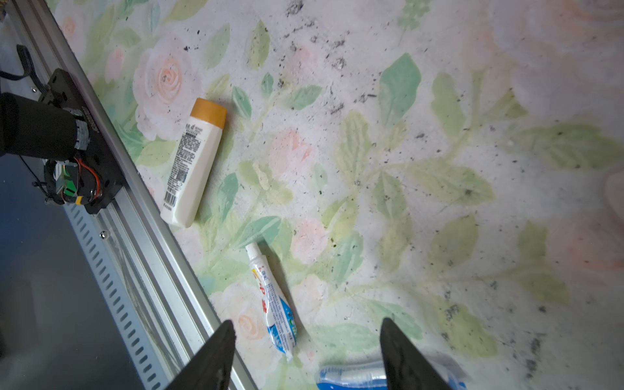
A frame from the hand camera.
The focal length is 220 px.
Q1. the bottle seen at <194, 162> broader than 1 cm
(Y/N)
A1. Y

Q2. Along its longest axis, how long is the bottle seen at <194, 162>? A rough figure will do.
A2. 0.12 m

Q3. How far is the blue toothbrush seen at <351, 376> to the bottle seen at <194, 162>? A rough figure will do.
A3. 0.22 m

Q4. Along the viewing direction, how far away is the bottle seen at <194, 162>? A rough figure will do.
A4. 0.21 m

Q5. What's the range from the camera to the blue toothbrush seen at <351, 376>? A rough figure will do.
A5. 0.18 m

